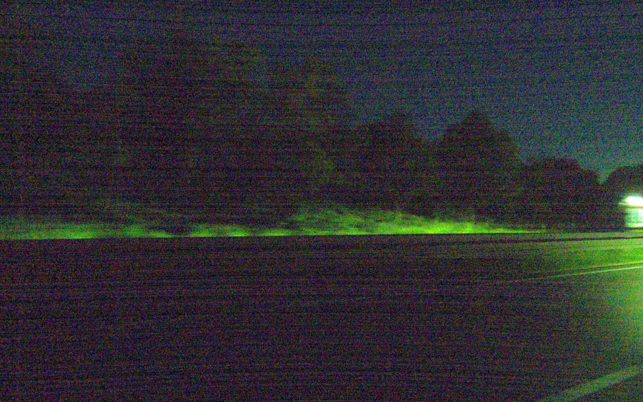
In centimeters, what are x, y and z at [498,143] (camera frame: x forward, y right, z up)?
(4143, 1981, 622)

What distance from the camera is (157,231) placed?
23.9 m

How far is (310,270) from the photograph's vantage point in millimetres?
7159

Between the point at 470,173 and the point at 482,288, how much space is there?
39.2 meters

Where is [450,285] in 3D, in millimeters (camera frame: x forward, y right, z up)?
(7489, 2638, -1651)

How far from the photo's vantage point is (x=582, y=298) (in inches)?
253

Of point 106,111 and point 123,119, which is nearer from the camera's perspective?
point 106,111

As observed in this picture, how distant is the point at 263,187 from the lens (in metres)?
36.5

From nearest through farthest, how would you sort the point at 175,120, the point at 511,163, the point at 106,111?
1. the point at 106,111
2. the point at 175,120
3. the point at 511,163

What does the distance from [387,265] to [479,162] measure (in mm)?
37427

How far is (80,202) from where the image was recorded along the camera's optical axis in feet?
88.8

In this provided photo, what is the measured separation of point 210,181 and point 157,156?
9.81 meters

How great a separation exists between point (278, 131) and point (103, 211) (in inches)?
561

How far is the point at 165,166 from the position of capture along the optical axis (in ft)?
112

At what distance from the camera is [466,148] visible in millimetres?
47870

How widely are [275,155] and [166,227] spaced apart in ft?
34.6

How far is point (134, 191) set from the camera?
1438 inches

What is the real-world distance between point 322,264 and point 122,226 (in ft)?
67.4

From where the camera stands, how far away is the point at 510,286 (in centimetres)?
746

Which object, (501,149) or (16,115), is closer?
(16,115)

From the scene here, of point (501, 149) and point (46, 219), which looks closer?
point (46, 219)

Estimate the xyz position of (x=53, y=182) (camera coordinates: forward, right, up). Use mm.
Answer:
(27627, -19265, 1276)

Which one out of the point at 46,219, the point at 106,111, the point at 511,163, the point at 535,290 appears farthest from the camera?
the point at 511,163
